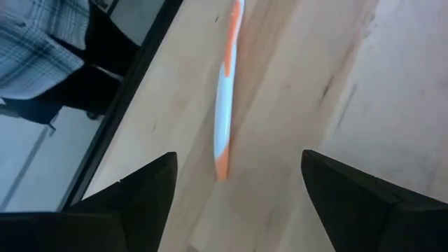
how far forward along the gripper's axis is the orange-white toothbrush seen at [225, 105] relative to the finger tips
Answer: About 1.2 inches.
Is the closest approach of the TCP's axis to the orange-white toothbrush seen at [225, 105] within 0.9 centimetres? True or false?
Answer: false
